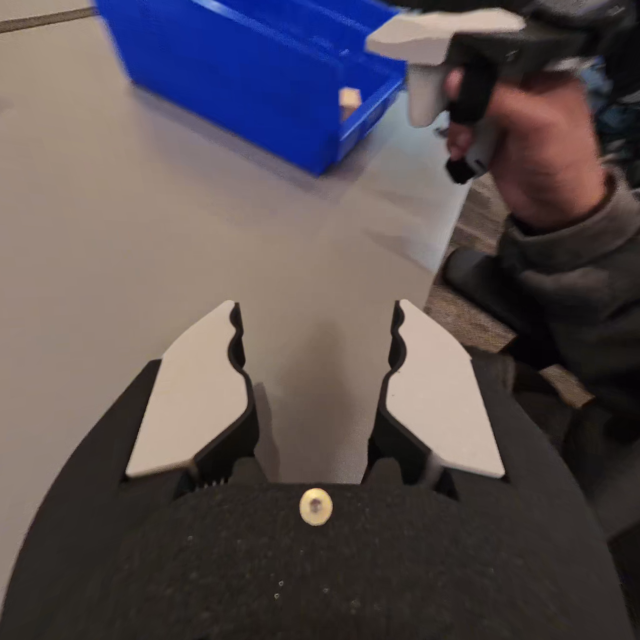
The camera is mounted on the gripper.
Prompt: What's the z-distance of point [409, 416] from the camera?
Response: 0.070 meters.

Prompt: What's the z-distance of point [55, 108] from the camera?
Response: 0.276 meters.

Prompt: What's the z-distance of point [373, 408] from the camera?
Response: 0.192 meters.

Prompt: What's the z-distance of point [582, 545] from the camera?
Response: 0.047 meters.

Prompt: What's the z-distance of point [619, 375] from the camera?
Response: 0.254 meters.

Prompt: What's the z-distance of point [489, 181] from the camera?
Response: 1.779 meters.

